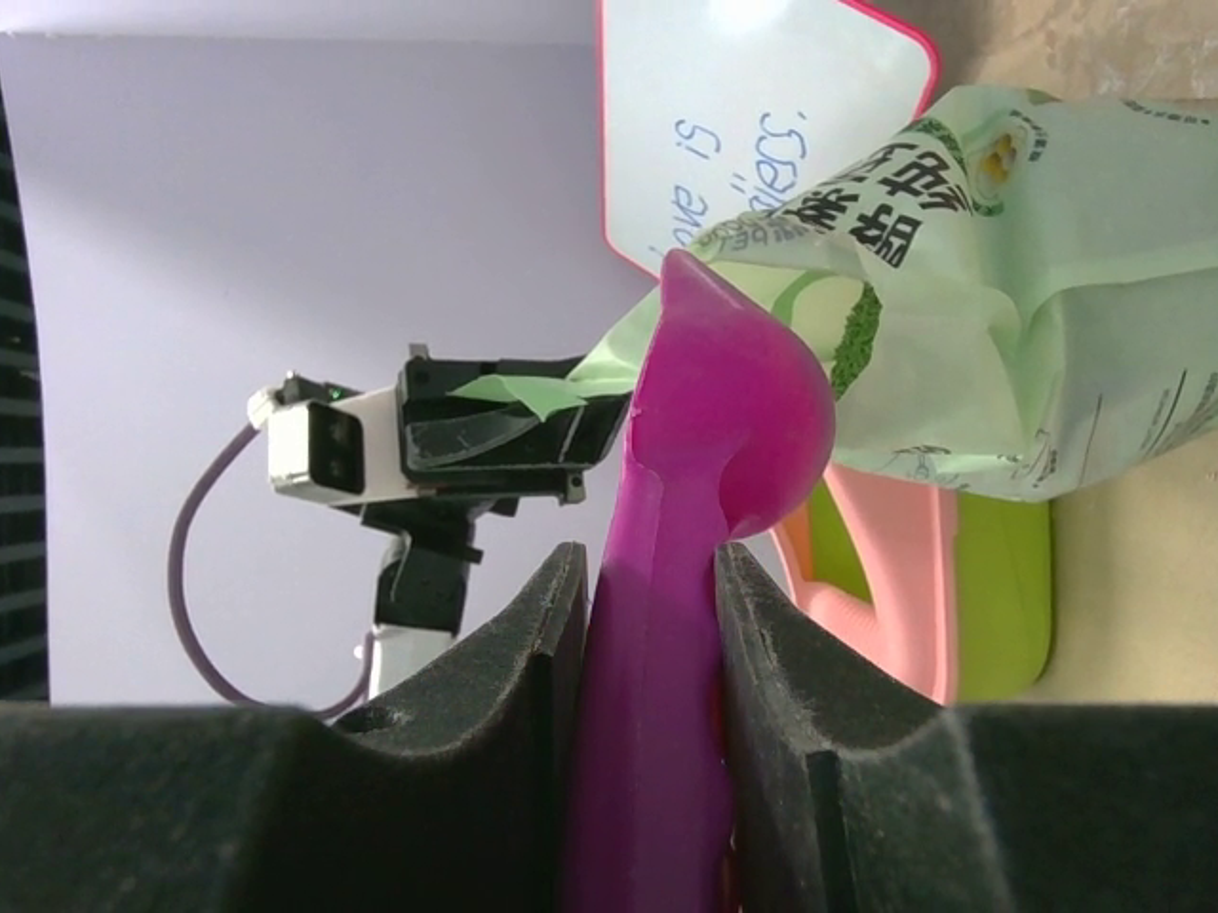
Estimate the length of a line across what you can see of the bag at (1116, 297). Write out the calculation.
Actual size ≈ 13.3 cm
Edges: (1029, 91), (1178, 443)
Size in the image = √((1178 - 1029)² + (443 - 91)²) = 382 px
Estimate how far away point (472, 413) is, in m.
0.40
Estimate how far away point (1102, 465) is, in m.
0.29
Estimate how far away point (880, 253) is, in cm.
23.1
